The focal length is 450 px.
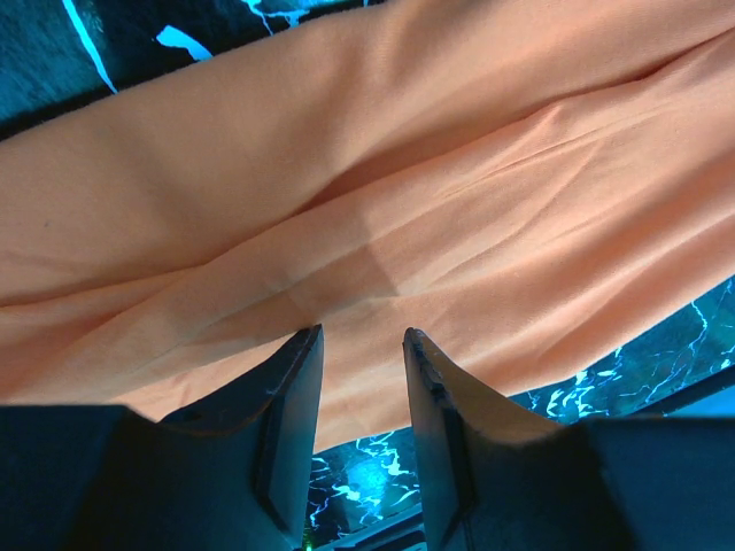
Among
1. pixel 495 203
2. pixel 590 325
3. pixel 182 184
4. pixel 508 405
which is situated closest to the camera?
pixel 508 405

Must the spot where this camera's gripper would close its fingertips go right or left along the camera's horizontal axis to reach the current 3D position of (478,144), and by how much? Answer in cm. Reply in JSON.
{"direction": "right", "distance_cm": 3.3}

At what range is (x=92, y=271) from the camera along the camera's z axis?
119 mm

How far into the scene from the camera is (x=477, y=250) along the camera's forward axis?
151 mm

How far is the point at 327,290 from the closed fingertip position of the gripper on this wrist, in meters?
0.020

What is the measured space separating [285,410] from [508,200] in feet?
0.312

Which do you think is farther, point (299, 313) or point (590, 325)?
point (590, 325)

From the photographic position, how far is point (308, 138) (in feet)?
0.363

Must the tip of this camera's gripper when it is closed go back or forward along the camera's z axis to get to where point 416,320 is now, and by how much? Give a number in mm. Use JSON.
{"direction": "forward", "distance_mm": 20}

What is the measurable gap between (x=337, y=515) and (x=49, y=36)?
0.974ft

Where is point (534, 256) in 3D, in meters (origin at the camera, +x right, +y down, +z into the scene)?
(0.061, -0.009, 0.164)

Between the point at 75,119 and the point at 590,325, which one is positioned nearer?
the point at 75,119

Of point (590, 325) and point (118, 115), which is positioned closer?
point (118, 115)

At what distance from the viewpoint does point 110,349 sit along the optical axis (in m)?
0.127

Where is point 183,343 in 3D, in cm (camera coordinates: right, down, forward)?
(-5.7, 2.0, 13.7)

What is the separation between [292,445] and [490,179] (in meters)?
0.094

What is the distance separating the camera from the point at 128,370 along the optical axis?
133 mm

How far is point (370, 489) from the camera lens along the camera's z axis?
284 mm

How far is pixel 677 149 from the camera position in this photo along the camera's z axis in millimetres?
151

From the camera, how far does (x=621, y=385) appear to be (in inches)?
11.37

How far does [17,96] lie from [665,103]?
171 mm

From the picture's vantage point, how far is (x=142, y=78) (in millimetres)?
97

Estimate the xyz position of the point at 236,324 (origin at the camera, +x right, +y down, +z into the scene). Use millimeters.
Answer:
(-42, 14, 141)

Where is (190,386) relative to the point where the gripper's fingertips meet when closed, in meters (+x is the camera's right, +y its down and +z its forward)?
(-0.063, 0.019, 0.012)

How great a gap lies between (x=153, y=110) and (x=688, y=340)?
1.020 feet

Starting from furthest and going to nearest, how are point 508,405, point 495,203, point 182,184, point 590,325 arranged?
point 590,325, point 495,203, point 182,184, point 508,405

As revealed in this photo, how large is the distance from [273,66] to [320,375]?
3.75 inches
